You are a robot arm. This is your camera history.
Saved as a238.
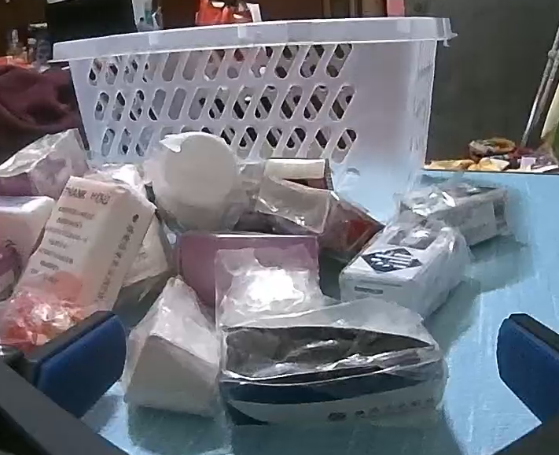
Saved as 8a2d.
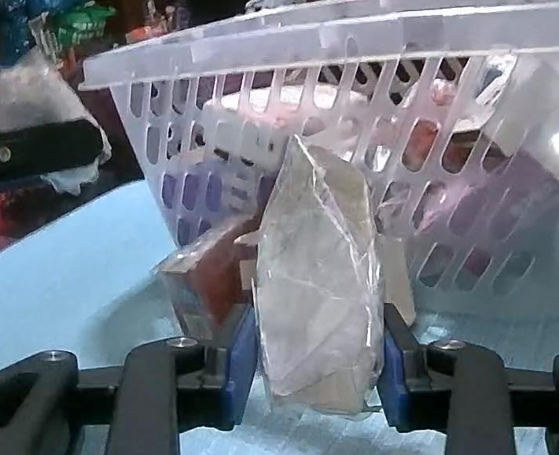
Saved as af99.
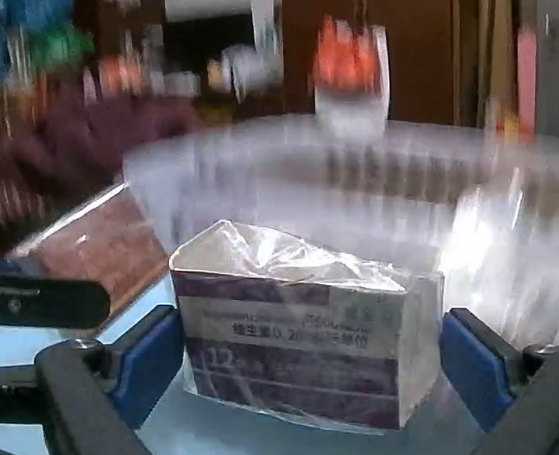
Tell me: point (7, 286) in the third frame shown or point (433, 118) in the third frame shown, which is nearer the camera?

Point (7, 286) in the third frame shown.

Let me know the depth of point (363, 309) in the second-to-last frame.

Around 0.128 m.

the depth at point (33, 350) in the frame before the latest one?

Around 0.284 m.

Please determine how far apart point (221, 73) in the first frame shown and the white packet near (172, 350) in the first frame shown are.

Around 0.218 m.

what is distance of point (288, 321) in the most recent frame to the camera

Around 0.134 m.

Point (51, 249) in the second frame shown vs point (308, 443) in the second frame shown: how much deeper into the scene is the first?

Around 0.219 m.

